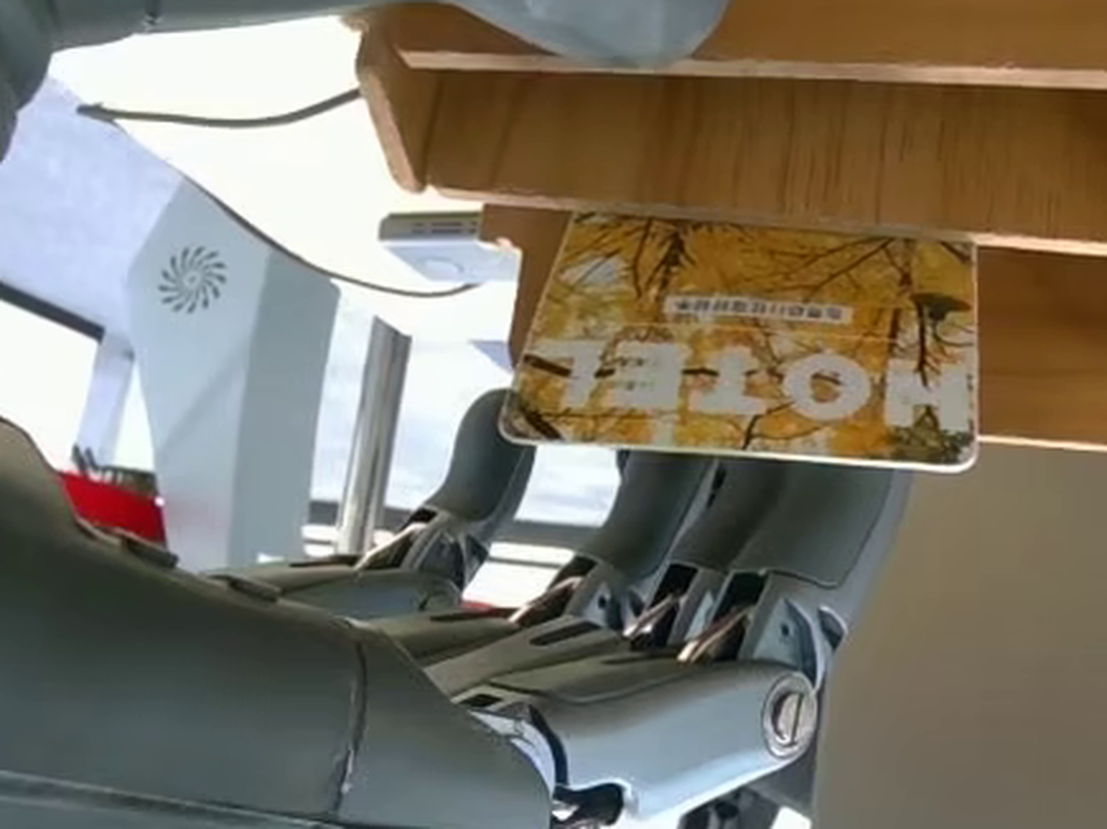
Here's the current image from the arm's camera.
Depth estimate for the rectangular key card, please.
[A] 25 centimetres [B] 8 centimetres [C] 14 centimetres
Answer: [C] 14 centimetres
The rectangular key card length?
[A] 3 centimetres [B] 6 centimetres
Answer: [B] 6 centimetres
